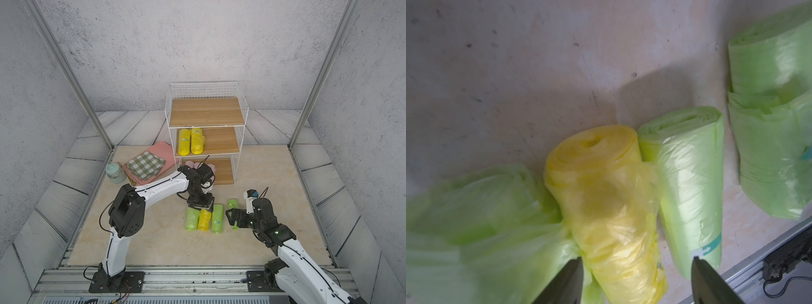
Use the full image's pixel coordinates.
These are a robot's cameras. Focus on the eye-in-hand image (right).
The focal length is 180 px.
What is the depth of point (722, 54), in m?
0.12
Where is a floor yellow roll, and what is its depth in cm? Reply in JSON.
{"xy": [611, 210], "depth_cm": 9.0}
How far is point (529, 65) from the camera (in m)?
0.09
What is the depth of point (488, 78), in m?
0.09
